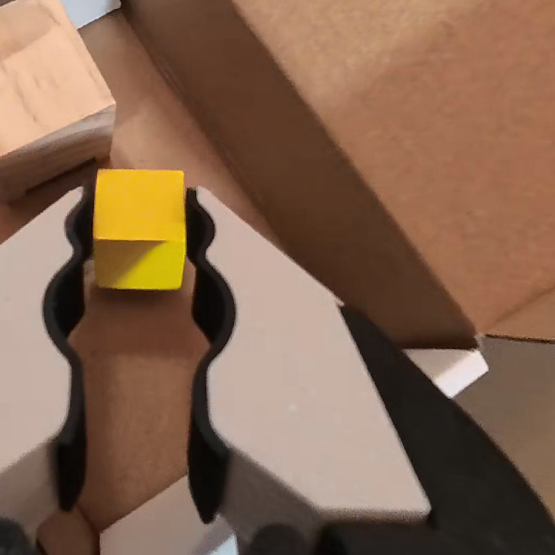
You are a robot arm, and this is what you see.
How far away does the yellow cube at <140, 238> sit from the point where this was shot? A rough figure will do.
14 cm
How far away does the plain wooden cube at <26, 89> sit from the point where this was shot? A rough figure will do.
13 cm
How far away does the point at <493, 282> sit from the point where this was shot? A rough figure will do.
14 cm
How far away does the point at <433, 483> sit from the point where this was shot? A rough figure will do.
7 cm
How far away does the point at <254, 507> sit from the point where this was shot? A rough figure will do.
7 cm
